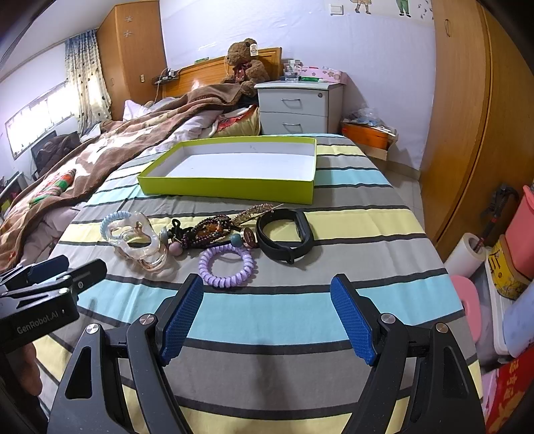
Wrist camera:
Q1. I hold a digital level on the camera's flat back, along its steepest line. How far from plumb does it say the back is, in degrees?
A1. 41

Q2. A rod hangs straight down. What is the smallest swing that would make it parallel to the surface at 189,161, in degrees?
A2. 87

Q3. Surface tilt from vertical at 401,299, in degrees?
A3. 90

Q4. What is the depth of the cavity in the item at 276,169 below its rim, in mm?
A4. 31

